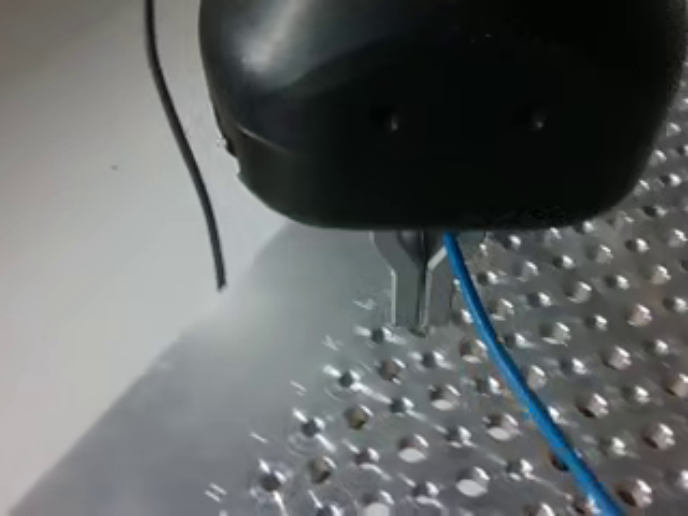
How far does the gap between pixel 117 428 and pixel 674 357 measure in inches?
7.04

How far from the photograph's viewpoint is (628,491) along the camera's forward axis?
0.18 metres

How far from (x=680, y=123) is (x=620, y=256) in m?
0.08

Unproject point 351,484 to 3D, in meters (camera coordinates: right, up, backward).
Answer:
(0.002, -0.066, -0.189)

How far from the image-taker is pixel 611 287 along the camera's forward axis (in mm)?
227

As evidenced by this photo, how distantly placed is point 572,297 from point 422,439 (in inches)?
3.02

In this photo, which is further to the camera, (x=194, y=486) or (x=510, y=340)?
(x=510, y=340)

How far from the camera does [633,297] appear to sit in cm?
22.1

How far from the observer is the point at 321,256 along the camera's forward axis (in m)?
0.25

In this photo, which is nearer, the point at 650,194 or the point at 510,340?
the point at 510,340

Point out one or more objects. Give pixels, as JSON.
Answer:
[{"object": "blue cable", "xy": [521, 396]}]

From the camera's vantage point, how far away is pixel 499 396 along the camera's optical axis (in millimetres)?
203

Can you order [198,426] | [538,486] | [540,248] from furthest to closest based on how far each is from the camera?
[540,248] → [198,426] → [538,486]

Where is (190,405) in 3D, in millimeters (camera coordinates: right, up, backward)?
(-50, -48, -212)

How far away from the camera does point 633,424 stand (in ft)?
0.63

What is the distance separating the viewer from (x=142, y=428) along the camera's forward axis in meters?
0.21

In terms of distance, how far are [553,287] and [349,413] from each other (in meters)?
0.09

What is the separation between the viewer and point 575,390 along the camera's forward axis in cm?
20.1
